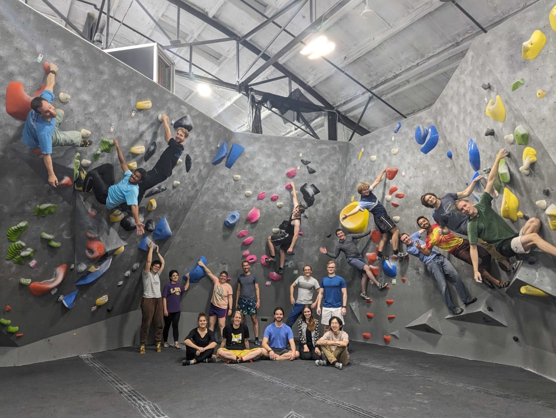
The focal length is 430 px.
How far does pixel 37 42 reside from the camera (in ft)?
10.9

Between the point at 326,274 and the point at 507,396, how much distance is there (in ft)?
12.3

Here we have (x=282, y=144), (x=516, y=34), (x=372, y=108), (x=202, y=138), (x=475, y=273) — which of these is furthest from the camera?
(x=372, y=108)

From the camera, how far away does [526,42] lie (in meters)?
3.29

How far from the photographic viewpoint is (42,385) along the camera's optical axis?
3676mm

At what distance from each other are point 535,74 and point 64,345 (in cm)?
549

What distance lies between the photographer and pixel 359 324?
6.48 metres

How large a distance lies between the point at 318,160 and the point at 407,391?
3957 millimetres

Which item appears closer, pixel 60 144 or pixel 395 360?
pixel 60 144

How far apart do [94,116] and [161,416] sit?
271 cm

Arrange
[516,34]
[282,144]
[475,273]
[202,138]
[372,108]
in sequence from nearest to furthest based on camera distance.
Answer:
[516,34] → [475,273] → [202,138] → [282,144] → [372,108]

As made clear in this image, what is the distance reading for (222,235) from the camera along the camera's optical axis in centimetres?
641

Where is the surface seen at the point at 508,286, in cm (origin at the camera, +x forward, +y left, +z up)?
(440, -238, -80)

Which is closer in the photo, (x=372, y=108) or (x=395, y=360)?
(x=395, y=360)

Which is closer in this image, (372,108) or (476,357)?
(476,357)

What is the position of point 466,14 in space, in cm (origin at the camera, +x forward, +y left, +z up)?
(581, -258, 265)

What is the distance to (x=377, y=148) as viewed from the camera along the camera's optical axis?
627 centimetres

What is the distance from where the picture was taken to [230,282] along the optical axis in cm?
652

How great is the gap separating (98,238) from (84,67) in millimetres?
1811

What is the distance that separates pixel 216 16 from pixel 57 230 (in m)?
5.11

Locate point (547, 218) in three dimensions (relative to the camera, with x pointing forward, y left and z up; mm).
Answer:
(3605, -2283, -81)

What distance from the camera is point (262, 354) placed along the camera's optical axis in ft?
16.2

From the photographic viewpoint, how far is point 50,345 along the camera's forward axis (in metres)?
4.85
